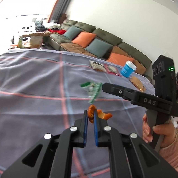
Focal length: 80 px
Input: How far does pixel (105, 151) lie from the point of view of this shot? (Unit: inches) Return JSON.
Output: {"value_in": 4.7}
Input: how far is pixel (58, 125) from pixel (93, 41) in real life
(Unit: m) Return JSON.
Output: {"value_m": 1.694}
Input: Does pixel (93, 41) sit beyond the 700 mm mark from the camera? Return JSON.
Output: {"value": true}
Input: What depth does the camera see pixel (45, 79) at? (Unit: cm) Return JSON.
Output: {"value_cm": 18.5}
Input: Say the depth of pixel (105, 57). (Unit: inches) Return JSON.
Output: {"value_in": 58.7}
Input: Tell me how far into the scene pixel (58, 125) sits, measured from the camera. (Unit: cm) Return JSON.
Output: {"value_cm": 12.7}
